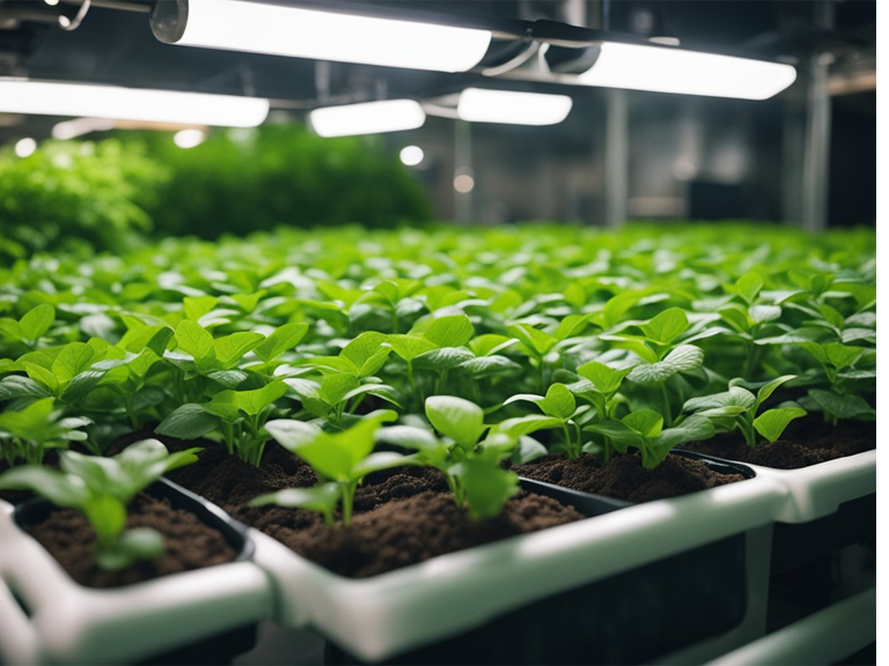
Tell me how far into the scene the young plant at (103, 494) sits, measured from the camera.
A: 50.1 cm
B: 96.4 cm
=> A
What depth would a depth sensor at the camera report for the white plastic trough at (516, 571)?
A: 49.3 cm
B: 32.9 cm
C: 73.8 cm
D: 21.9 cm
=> A
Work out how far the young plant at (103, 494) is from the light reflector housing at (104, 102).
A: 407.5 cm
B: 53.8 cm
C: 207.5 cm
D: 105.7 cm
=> D
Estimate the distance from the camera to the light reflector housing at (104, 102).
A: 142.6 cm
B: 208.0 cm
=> A
